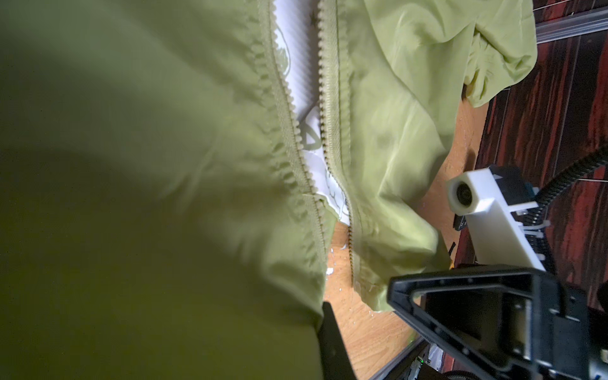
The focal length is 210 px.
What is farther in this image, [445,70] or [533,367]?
[445,70]

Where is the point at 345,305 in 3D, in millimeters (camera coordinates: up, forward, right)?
(-89, 175, 35)

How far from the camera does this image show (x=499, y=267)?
0.416 ft

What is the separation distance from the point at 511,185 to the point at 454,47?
118 mm

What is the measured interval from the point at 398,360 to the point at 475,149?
1.541ft

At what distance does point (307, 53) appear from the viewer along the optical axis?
107mm

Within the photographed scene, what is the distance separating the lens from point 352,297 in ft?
0.597

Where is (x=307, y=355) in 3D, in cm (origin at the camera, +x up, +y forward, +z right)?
(-5.3, 7.2, 0.1)

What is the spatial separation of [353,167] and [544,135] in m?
0.685

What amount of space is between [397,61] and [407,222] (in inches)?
4.53

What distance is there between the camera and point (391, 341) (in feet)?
0.881

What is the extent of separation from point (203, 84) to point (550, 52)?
861 millimetres

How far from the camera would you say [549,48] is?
53.0 centimetres

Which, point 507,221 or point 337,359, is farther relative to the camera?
point 507,221

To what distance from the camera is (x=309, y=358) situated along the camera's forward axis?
71 millimetres

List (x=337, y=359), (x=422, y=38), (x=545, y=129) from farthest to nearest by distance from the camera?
(x=545, y=129), (x=422, y=38), (x=337, y=359)

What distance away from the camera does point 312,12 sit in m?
0.104

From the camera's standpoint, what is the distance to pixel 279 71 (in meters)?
0.098

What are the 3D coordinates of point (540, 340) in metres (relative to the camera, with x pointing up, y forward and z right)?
(-0.071, 0.100, 0.119)

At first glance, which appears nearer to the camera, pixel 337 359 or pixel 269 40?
pixel 337 359

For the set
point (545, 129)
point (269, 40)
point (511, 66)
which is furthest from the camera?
point (545, 129)

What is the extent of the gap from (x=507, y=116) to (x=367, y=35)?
0.705 metres

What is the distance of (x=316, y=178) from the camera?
0.394 ft
